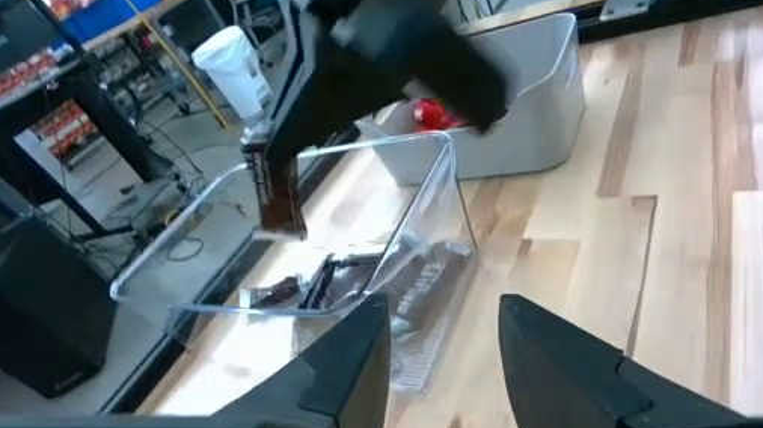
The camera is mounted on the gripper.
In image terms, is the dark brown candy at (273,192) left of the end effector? Yes.
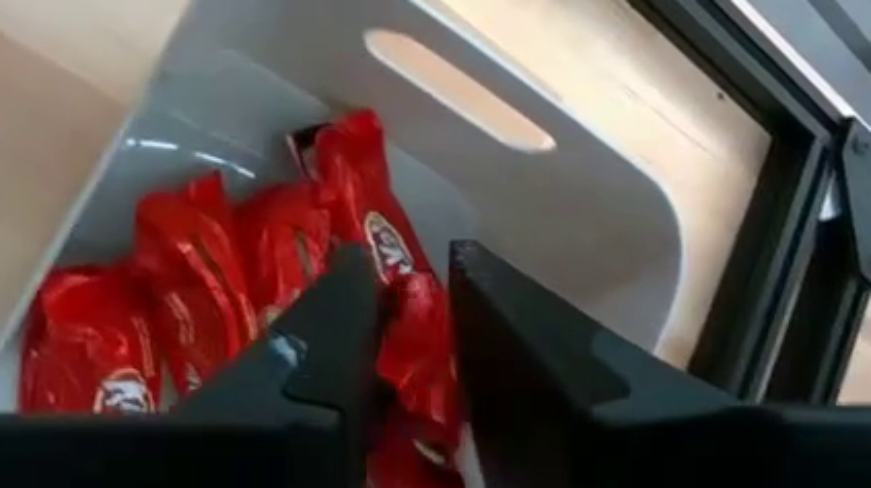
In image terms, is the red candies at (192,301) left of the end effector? Yes.
